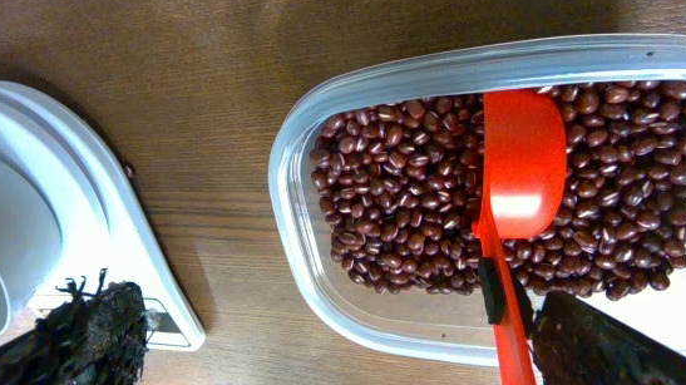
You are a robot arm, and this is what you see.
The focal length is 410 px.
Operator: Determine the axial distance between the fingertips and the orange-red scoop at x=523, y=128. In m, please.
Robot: 0.052 m
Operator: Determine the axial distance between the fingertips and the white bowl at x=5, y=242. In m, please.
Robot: 0.101 m
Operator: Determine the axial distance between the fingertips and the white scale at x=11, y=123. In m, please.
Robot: 0.141 m
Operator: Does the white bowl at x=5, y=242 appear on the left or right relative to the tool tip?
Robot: left
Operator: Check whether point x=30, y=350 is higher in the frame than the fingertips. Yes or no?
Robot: no
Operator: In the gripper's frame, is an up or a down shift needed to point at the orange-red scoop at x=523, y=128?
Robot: up
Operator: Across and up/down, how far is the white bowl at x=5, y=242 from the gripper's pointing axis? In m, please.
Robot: left 0.180 m and down 0.057 m
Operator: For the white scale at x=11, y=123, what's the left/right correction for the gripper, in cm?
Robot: left 18.9 cm
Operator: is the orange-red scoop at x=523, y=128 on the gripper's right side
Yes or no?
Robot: yes
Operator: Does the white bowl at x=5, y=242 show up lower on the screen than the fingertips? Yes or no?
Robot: no
